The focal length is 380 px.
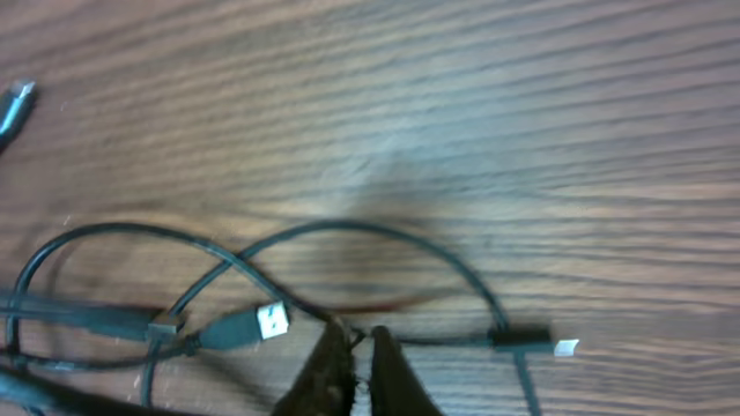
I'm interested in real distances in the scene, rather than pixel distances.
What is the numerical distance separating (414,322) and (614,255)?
0.299 ft

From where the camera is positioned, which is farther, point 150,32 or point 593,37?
point 150,32

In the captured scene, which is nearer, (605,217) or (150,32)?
(605,217)

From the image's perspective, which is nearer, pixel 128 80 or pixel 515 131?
pixel 515 131

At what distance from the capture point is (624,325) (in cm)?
15.9

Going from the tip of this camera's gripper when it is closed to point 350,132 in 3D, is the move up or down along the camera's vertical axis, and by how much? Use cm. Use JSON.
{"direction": "up", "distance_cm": 6.9}

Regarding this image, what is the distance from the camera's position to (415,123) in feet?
0.56

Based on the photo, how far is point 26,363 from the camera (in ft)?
0.62

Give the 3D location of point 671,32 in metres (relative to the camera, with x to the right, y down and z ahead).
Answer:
(0.131, -0.074, 0.160)

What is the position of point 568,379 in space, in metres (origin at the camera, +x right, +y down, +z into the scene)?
(0.087, 0.075, 0.161)

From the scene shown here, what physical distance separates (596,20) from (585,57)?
0.02 m

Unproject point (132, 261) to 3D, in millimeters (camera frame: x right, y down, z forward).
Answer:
(-116, 28, 184)

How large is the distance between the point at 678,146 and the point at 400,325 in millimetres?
142

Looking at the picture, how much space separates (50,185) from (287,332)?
0.471 ft

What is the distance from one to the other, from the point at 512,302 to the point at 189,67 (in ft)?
0.62

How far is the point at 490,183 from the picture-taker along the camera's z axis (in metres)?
0.17

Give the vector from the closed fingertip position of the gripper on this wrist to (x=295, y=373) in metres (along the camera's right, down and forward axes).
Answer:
(-0.033, 0.044, 0.080)

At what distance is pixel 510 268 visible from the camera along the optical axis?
16.5 centimetres

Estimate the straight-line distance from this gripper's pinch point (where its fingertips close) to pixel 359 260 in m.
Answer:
0.08

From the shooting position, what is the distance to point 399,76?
172mm

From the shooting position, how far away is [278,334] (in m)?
0.17

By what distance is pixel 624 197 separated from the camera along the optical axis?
0.526ft

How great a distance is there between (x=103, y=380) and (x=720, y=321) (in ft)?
0.93

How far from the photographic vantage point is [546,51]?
0.17 meters

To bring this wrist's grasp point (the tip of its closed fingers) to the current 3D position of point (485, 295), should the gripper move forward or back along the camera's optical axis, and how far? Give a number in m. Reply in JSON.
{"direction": "forward", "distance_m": 0.071}
